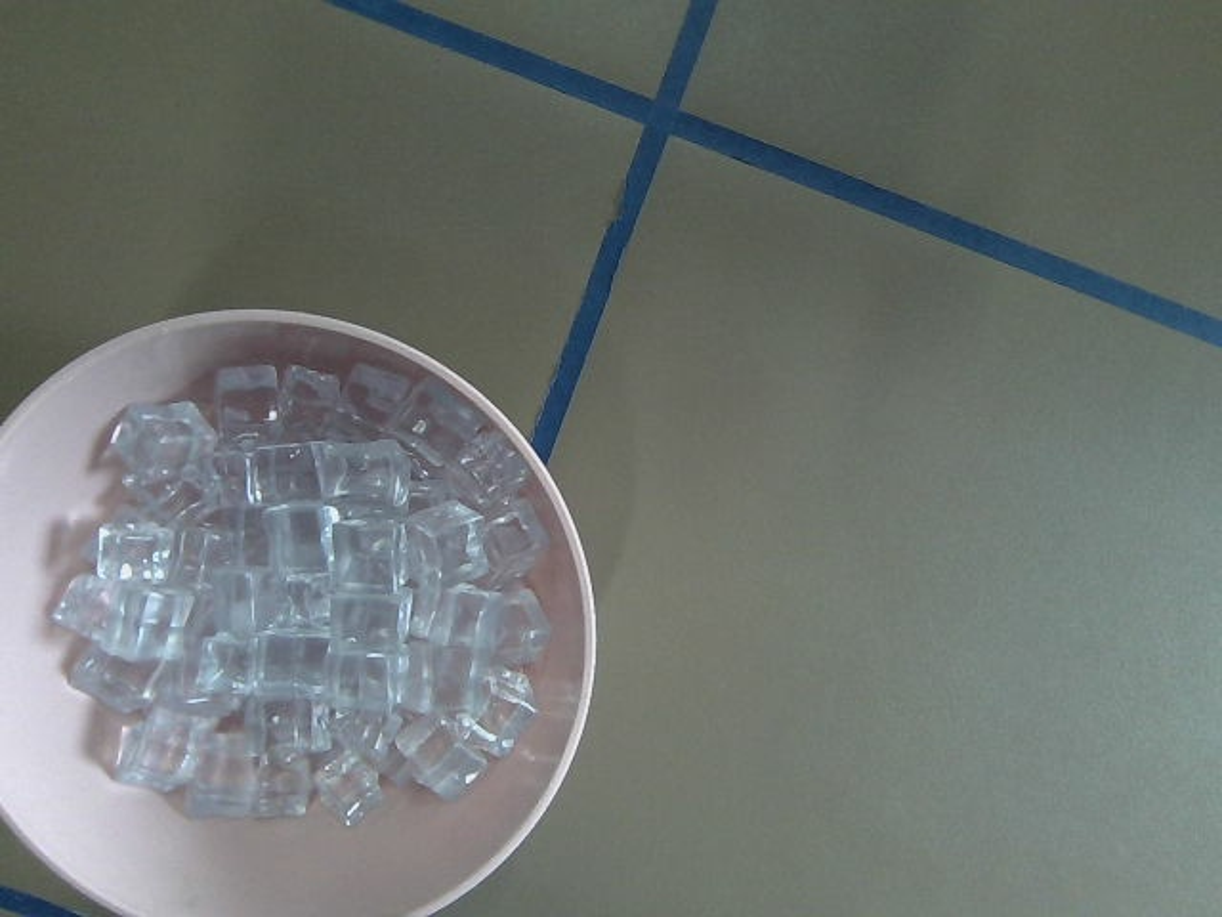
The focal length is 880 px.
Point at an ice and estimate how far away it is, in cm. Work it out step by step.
Position in the image: (249, 392)
Opposite edges: (244, 367), (248, 440)
Apparent size = √((248 − 244)² + (440 − 367)²) = 73 px
Actual size ≈ 2.5 cm
Distance = focal length × actual size ÷ apparent size = 880 × 2.5 ÷ 73 = 30.1 cm
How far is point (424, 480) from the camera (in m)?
0.309
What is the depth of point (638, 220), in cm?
35.6
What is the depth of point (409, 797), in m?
0.331
